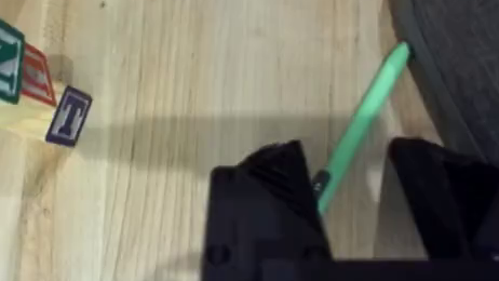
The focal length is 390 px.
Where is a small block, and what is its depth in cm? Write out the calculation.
Location: (68, 122)
Edges: (59, 144), (80, 91)
Apparent size = √((80 − 59)² + (144 − 91)²) = 57 px
True size ≈ 2.9 cm
Depth = focal length × true size / apparent size = 390 × 2.9 / 57 = 19.8 cm
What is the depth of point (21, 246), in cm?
20.6
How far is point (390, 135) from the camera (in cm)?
21.0
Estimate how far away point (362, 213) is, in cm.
20.3
